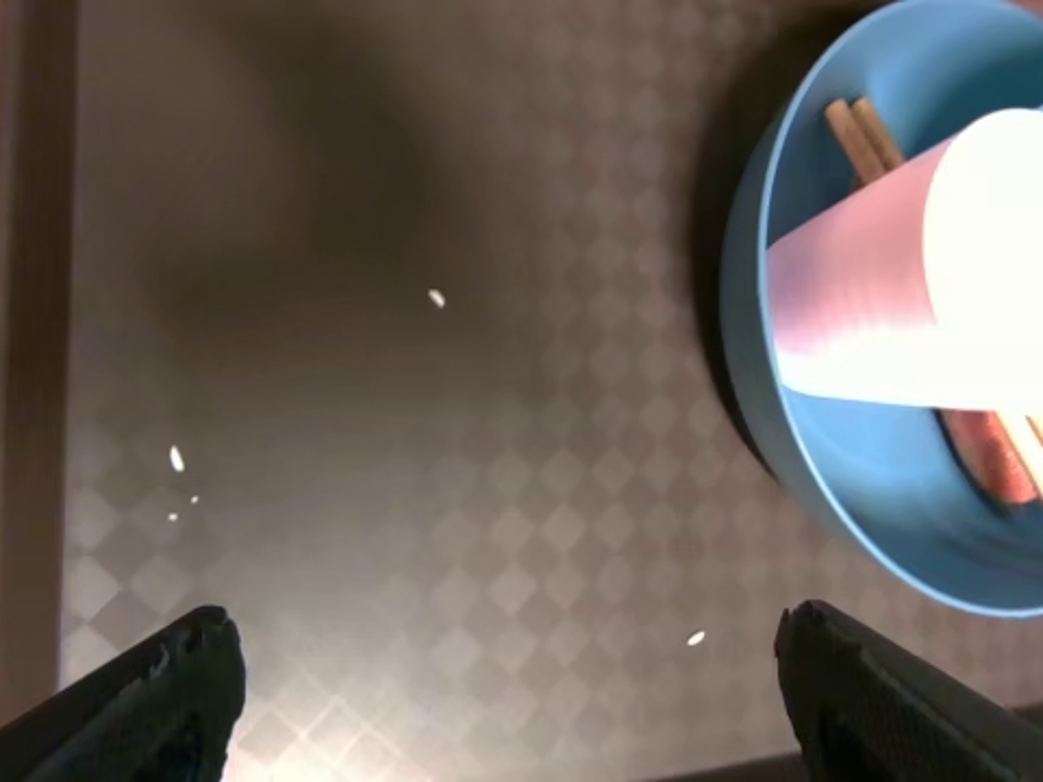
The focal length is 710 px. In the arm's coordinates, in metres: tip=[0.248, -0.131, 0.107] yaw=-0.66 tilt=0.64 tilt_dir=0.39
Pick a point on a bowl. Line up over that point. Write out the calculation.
Bowl: at (950, 61)
Going straight down, the gripper lands at: (362, 543)
Gap right in the picture ~ 0.197 m
Gap up in the picture ~ 0.167 m
Picture right, in the arm's axes = (cos(yaw), sin(yaw)) = (cos(-0.66), sin(-0.66)) = (0.790, -0.613)
Picture up, in the arm's axes = (-sin(yaw), cos(yaw)) = (0.613, 0.790)
Move = gap right * picture right + gap up * picture up = 0.197 * (0.790, -0.613) + 0.167 * (0.613, 0.790) = (0.258, 0.011) m
Target = tip + move = (0.248, -0.131) + (0.258, 0.011) = (0.506, -0.120) m
Distance to move = sqrt(0.258**2 + 0.011**2) = 0.258 m
Already lined up (within 0.02 m)? 0.258 >= 0.02, so no
